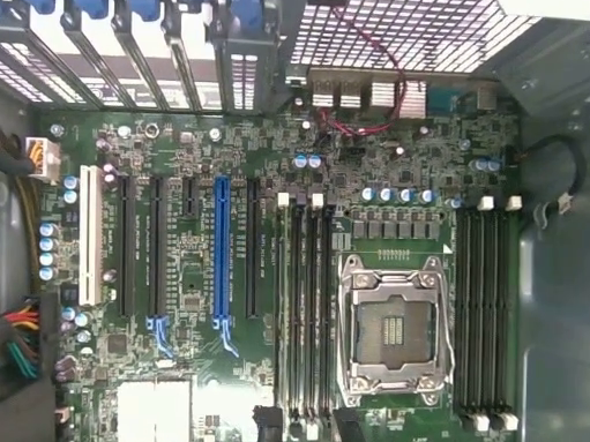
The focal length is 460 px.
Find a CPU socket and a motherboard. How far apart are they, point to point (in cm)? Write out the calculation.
CPU socket: pixel (395, 351), depth ≈ 31.0 cm
Motherboard: pixel (238, 264), depth ≈ 30.2 cm
Gap across the image ≈ 12.2 cm
Depth gap = 31.0 - 30.2 = 0.8 cm
Straight-line distance = sqrt(gap across the image^2 + depth gap^2) = sqrt(12.2^2 + 0.8^2) = 12.2 cm
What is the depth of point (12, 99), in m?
0.265
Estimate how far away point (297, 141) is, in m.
0.305
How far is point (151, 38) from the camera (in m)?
0.197
